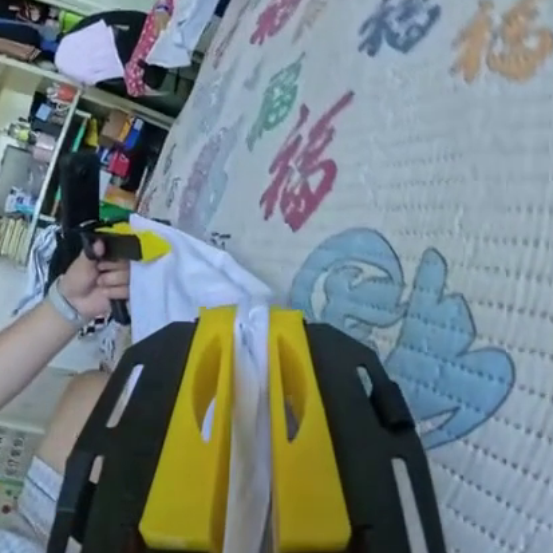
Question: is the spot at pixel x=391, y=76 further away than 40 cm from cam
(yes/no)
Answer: no

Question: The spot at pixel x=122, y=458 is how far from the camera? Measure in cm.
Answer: 6.6 cm

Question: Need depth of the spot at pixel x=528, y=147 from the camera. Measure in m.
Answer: 0.165 m

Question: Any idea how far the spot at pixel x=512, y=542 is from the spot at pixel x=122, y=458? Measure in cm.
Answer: 15.6 cm

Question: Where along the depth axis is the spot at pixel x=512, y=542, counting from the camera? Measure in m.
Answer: 0.114 m

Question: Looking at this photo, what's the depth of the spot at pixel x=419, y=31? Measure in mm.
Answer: 253 mm

